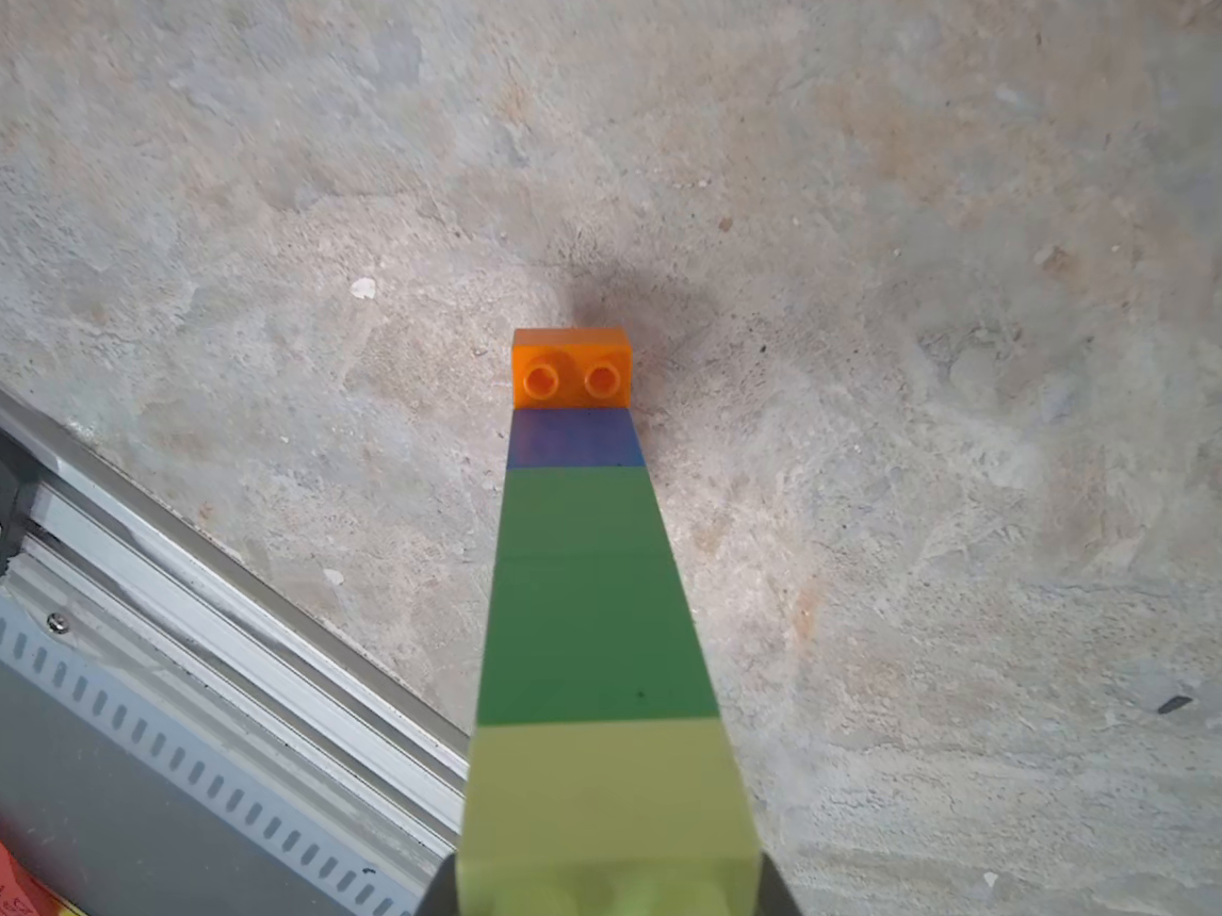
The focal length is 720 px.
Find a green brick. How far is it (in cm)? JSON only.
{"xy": [593, 653], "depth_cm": 10.1}
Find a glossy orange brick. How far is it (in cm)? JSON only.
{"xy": [572, 364], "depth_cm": 18.5}
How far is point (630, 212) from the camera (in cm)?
20.9
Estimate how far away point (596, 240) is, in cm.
21.4
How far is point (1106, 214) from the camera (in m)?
0.184
